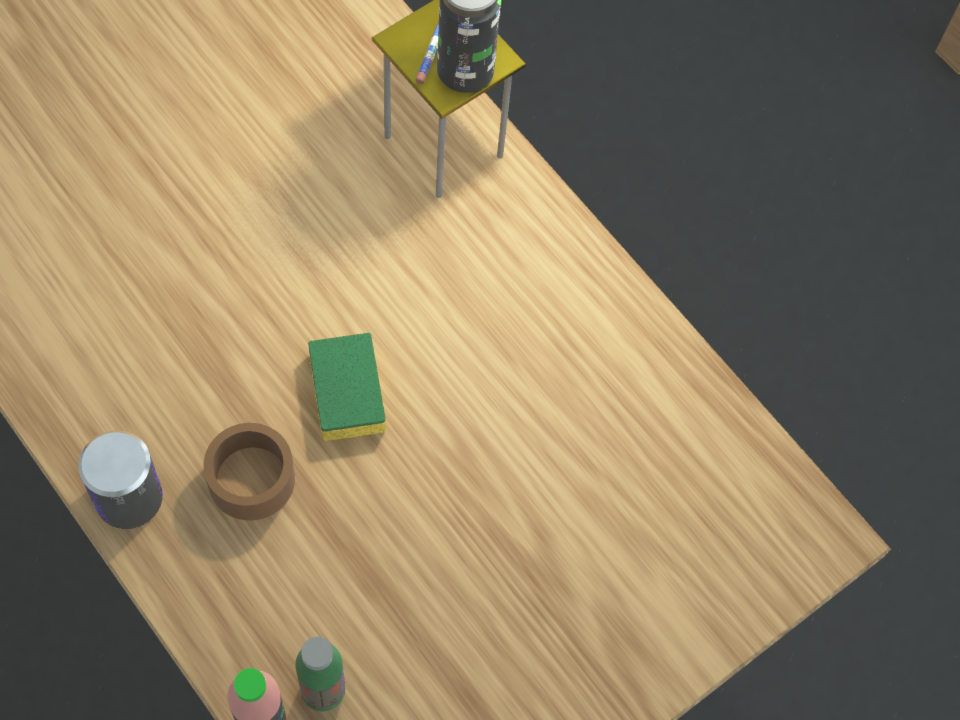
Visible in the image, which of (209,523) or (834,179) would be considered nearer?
(209,523)

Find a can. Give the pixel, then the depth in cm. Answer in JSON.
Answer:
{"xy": [121, 479], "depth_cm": 171.3}

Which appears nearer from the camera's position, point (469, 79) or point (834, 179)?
point (469, 79)

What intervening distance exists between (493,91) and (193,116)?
1.106 meters

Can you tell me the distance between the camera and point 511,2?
314.0 cm

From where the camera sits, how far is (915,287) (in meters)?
2.921

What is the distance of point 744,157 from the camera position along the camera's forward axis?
3018mm

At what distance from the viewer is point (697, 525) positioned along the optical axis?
72.38 inches

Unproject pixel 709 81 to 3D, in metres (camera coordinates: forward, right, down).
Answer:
(3.085, 0.426, -0.517)

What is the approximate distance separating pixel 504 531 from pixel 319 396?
0.254 meters

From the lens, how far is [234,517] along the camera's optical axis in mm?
1816

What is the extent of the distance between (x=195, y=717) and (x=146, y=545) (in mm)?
826

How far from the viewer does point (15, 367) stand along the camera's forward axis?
74.02 inches

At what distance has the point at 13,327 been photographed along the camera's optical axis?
190.1cm

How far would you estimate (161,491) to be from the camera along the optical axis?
180.9cm

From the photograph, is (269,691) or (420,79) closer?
(269,691)

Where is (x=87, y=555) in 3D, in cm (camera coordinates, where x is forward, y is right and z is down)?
(264.5, -62.5, 31.1)

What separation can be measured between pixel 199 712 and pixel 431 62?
118.6 cm
